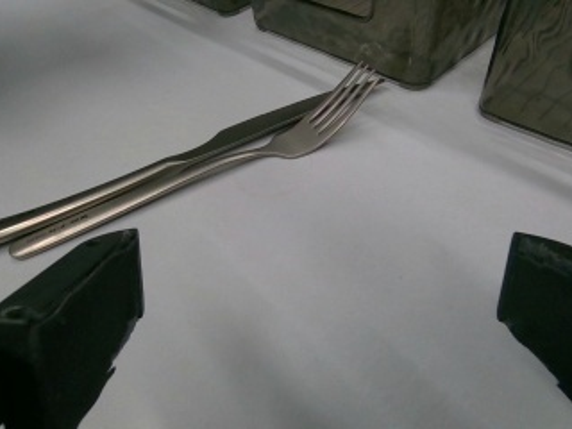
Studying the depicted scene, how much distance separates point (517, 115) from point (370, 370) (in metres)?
0.139

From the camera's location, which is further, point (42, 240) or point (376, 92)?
point (376, 92)

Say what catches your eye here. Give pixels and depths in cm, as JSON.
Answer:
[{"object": "steel knife", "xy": [127, 179], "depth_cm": 19.3}]

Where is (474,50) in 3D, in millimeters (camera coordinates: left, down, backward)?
(-112, -97, -231)

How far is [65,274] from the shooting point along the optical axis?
6.4 centimetres

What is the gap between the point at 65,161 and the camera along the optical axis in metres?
0.222

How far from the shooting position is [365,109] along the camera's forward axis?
211 mm

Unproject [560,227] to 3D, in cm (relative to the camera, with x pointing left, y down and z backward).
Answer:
(-10.4, 0.5, -14.8)

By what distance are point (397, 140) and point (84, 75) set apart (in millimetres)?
234

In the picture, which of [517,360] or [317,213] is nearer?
[517,360]

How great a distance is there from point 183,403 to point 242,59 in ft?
0.702

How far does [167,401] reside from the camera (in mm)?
131

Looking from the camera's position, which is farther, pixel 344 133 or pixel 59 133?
pixel 59 133

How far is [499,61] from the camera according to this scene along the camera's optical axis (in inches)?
6.92

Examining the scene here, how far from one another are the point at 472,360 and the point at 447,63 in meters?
0.163

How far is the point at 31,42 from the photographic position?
337mm

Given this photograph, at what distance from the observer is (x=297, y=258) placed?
15.9 cm

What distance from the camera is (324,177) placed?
18.4 cm
